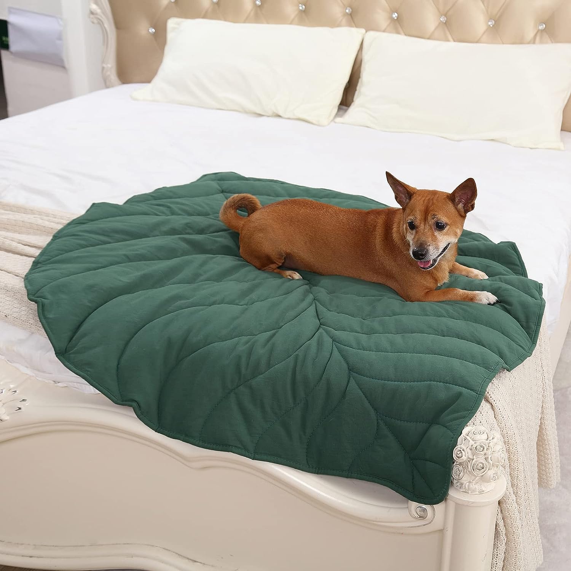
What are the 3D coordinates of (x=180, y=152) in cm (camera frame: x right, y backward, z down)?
(-35, -213, -44)

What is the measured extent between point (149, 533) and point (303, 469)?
0.41 m

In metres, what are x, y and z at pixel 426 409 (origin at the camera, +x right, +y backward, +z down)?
(0.21, -0.96, 0.19)

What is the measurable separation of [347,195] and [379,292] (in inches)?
18.5

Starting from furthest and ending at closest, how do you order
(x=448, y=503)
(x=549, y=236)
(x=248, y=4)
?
(x=248, y=4) > (x=549, y=236) > (x=448, y=503)

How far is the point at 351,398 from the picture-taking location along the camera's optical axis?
990mm

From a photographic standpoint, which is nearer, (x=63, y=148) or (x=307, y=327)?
(x=307, y=327)

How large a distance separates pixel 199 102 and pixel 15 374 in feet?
5.67

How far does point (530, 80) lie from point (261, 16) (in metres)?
1.24

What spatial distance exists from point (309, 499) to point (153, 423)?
0.93ft

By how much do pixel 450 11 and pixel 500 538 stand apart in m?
2.14

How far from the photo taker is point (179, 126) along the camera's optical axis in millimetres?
2383

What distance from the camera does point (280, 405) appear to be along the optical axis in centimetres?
101

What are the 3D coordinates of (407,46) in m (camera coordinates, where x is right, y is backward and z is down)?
(0.47, -2.47, -0.92)

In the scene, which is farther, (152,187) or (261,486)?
(152,187)

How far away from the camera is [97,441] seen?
45.1 inches

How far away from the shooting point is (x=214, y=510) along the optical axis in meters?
1.14

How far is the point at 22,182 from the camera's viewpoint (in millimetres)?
1809

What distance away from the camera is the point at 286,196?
5.53 ft

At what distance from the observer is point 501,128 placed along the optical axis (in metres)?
2.24

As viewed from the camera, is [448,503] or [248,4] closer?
[448,503]

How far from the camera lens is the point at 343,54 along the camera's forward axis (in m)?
2.54

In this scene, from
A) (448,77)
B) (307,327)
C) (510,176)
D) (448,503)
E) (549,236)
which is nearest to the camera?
(448,503)
